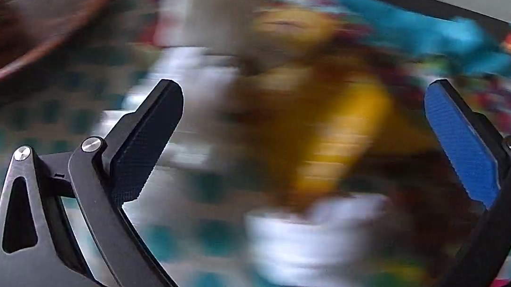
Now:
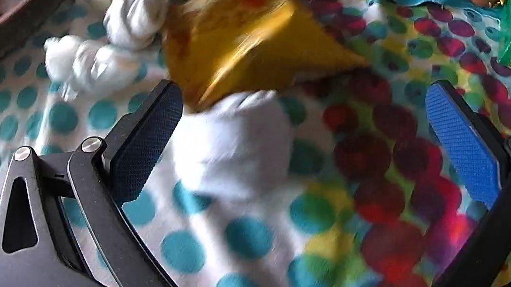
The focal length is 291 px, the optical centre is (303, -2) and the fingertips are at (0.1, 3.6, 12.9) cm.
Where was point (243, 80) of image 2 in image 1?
[337, 179]
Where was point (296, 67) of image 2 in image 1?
[378, 156]
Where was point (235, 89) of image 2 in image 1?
[329, 189]
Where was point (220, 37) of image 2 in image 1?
[304, 123]
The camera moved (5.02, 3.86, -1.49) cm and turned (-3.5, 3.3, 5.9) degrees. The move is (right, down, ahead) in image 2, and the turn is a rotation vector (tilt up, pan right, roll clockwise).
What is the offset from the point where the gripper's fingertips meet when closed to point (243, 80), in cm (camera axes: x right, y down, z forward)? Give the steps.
Same point in image 1: (337, 179)
Lens distortion: too large to triangulate
Estimated depth ~ 14.8 cm
Right of the camera ~ -3.2 cm
Down from the camera ~ 4.3 cm
Offset = (right, down, depth) - fingertips = (-3.2, 4.3, 14.8) - (0.1, 3.6, 12.9) = (-3.3, 0.7, 1.9) cm
Would closing now pinch that exact spot? no
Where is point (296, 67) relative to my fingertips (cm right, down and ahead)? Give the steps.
Same point in image 1: (378, 156)
Lens distortion: too large to triangulate
Estimated depth ~ 17.6 cm
Right of the camera = (x - centre x) * depth / focal length = (296 - 303) * 17.6 / 291 = -0.4 cm
Down from the camera = (y - centre y) * depth / focal length = (67 - (-2)) * 17.6 / 291 = 4.2 cm
Offset = (right, down, depth) - fingertips = (-0.4, 4.2, 17.6) - (0.1, 3.6, 12.9) = (-0.5, 0.6, 4.7) cm
Would closing now pinch that exact spot? no
